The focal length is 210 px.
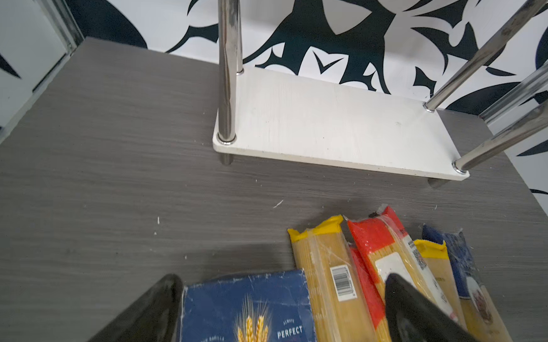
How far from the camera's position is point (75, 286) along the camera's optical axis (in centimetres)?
26.1

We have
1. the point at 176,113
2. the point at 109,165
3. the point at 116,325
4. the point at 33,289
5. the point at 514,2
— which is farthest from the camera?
the point at 514,2

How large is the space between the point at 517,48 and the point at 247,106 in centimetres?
73.7

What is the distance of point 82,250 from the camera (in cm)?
28.0

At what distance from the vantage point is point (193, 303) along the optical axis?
217 millimetres

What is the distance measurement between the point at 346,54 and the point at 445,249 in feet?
1.534

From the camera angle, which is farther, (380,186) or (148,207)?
(380,186)

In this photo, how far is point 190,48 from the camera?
0.522 meters

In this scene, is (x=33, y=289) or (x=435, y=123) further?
(x=435, y=123)

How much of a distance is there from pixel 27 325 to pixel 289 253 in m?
0.310

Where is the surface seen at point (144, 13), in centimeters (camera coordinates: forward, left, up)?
(46.0, 28.2, 32.3)

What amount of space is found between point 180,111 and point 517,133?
0.597 metres

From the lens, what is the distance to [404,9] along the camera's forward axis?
1.537ft

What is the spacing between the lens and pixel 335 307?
266 millimetres

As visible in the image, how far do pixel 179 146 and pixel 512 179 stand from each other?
83.7 cm

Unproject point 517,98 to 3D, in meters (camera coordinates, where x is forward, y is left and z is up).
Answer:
(0.627, -0.746, 0.207)

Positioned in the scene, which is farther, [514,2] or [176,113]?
[514,2]

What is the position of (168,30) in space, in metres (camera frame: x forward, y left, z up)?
(0.489, 0.245, 0.306)

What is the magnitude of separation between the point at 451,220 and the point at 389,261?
0.953 ft

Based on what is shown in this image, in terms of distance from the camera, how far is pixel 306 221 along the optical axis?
1.206ft

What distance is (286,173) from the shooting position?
1.338ft

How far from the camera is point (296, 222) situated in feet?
1.193

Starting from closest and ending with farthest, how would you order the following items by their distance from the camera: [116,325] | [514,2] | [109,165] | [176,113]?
[116,325] → [109,165] → [176,113] → [514,2]
